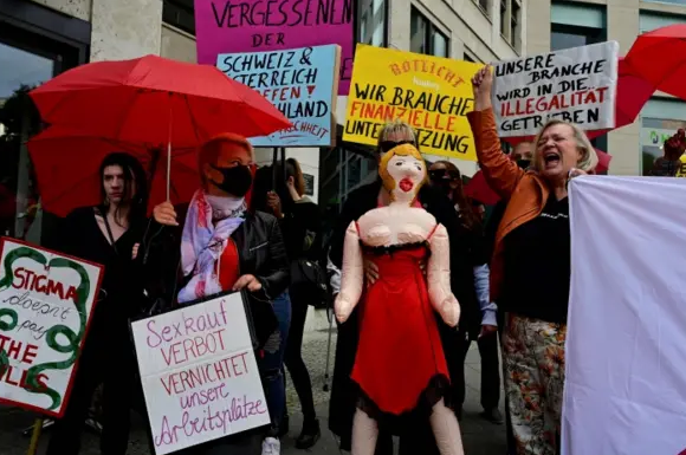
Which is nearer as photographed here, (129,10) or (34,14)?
(34,14)

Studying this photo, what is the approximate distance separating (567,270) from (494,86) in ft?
8.60

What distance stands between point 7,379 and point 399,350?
2155mm

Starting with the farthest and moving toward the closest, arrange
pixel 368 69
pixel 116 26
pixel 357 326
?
pixel 116 26, pixel 368 69, pixel 357 326

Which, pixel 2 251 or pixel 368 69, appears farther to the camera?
pixel 368 69

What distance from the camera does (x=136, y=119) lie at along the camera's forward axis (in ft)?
11.4

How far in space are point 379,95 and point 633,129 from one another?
22.7m

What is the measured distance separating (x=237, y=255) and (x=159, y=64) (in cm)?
108

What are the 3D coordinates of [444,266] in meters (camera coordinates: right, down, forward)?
(0.47, 0.18, 2.57)

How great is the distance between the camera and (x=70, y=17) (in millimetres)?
5870

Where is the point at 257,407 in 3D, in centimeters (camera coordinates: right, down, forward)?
(-37, 77, 236)

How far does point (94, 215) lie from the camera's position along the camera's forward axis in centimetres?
299

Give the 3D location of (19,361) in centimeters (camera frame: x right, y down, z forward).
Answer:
(-177, 73, 302)

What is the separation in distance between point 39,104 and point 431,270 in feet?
7.79

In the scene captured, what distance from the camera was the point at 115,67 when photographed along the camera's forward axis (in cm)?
287

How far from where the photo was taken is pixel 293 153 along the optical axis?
8.52 metres

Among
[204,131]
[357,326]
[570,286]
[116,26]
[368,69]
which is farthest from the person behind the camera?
[116,26]

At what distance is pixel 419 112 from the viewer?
5.54 meters

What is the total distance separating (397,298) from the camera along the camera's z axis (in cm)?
250

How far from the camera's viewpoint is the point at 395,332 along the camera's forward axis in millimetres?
2477

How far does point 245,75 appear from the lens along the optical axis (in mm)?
4698

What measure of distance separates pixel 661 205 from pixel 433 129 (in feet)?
11.6

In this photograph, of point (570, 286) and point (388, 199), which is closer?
point (570, 286)
